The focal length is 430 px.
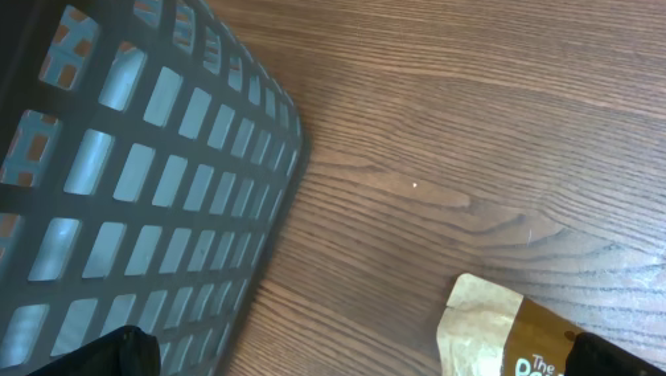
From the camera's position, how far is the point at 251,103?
0.258 meters

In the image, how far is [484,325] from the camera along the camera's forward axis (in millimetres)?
263

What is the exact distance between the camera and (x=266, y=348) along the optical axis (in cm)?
36.1

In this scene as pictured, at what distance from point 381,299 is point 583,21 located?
25.7cm

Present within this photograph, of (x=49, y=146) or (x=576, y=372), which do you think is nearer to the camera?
(x=576, y=372)

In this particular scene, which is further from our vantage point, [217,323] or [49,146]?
[217,323]

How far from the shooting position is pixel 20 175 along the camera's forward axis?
5.79 inches

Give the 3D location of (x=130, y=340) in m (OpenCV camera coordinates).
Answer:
(-0.042, 0.032, 0.090)

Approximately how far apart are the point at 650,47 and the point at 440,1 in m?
0.158

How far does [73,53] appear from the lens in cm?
15.0

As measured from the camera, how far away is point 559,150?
0.977 ft

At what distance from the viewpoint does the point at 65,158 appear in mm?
160

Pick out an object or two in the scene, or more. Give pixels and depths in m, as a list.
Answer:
- basket (93, 200): 0.177 m

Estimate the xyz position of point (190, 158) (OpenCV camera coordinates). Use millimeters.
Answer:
(-72, -15, 223)

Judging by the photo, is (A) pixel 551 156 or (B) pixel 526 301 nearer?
(B) pixel 526 301

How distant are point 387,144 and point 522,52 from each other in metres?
0.124

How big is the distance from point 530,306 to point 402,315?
0.309ft

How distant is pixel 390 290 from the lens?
0.328 metres
